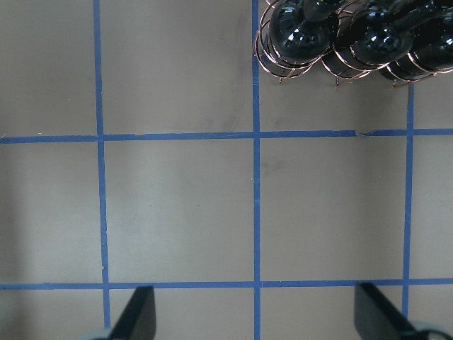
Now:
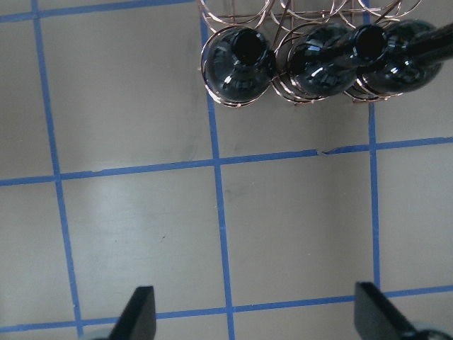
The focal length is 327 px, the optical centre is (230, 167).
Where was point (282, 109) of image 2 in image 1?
[324, 88]
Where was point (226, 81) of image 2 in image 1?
[289, 38]
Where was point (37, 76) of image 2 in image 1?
[91, 38]
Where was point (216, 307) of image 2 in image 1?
[243, 280]
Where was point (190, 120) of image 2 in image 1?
[235, 92]
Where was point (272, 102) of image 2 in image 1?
[315, 80]
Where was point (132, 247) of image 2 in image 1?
[166, 213]
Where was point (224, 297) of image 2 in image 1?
[253, 271]
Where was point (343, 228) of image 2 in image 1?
[376, 210]
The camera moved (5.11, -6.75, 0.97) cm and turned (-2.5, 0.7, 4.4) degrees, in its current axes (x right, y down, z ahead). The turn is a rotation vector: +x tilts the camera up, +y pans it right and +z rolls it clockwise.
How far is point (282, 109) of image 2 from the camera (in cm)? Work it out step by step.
In image 1: (324, 88)
Lens distortion: small
Corrected for the turn = (324, 88) rotated by (2.5, -0.7, -4.4) degrees = (314, 66)
Disparity in y = 66 - 109 = -43 px
Pixels from centre = 66 - 167 = -101 px
Depth = (focal length * move down - pixels from centre * move ahead) / disparity = (327 * (-6.75) - (-101) * 0.97) / (-43) = (-2207.25 - (-97.97)) / (-43) = -2109.28 / (-43) = 49.1 cm
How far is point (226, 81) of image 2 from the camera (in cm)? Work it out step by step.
In image 1: (289, 38)
Lens distortion: small
Corrected for the turn = (289, 38) rotated by (2.5, -0.7, -4.4) degrees = (275, 17)
Disparity in y = 17 - 81 = -64 px
Pixels from centre = 17 - 167 = -150 px
Depth = (focal length * move down - pixels from centre * move ahead) / disparity = (327 * (-6.75) - (-150) * 0.97) / (-64) = (-2207.25 - (-145.5)) / (-64) = -2061.75 / (-64) = 32.2 cm
